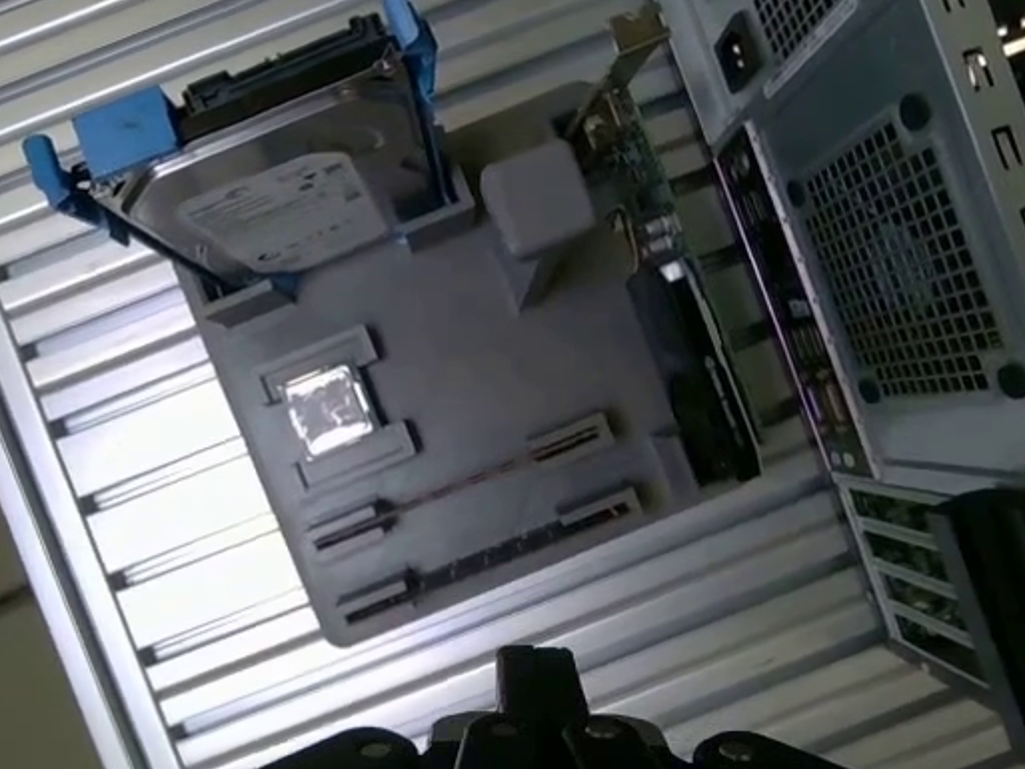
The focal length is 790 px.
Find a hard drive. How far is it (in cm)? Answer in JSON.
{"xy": [270, 210], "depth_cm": 28.2}
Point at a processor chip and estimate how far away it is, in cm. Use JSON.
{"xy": [330, 410], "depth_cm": 36.0}
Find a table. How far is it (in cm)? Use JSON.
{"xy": [62, 80], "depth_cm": 37.6}
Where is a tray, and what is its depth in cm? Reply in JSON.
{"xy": [480, 382], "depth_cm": 37.0}
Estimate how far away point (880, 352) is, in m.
0.290
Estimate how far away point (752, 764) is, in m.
0.106
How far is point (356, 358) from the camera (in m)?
0.364
